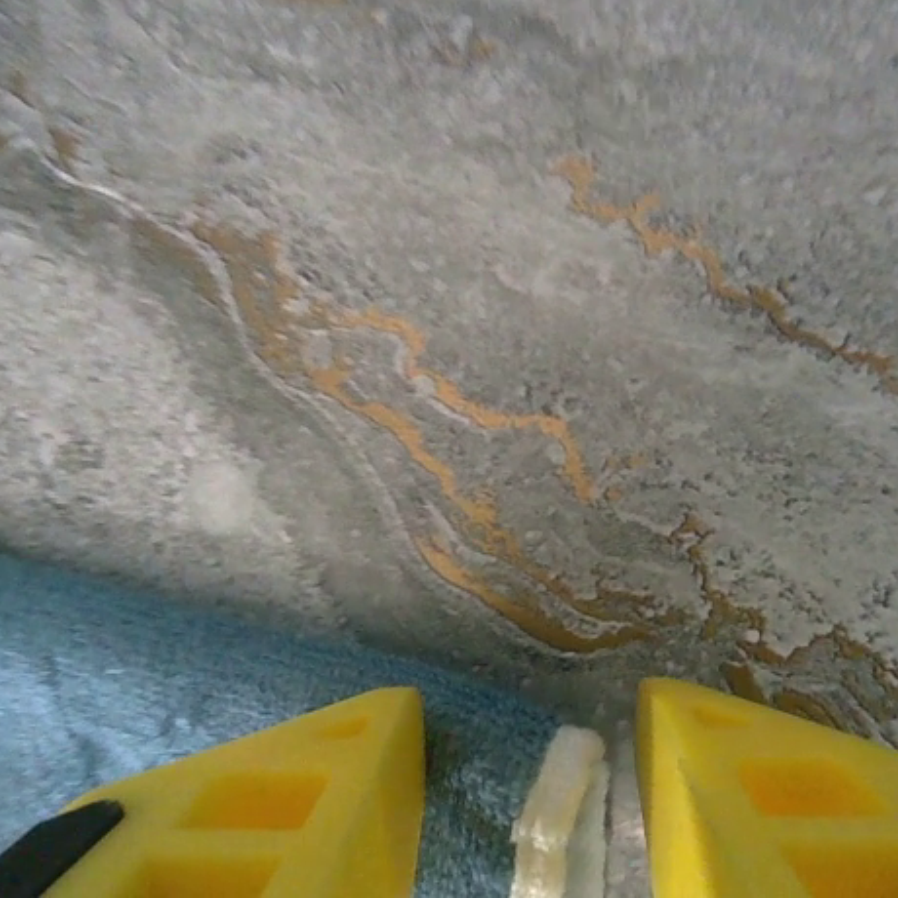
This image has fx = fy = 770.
To bring the towel @ (90,645) to the cream hem @ (559,811), is the motion to the right or to the left in the image?

Right

To get the towel @ (90,645) to the cream hem @ (559,811), which way does it have to go in the frame: down or up?

Down

